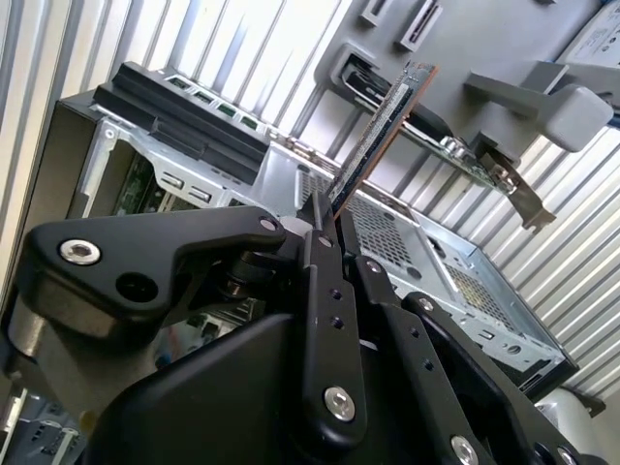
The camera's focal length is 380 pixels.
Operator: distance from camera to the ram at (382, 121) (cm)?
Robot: 13.8 cm
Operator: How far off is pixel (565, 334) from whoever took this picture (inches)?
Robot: 18.8 in
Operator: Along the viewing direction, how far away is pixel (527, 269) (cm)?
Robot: 43.2 cm
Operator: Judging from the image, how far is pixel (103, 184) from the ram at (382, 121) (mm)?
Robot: 160 mm
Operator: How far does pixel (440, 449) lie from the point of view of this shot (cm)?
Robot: 6.2 cm
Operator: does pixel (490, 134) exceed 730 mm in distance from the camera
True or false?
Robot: false
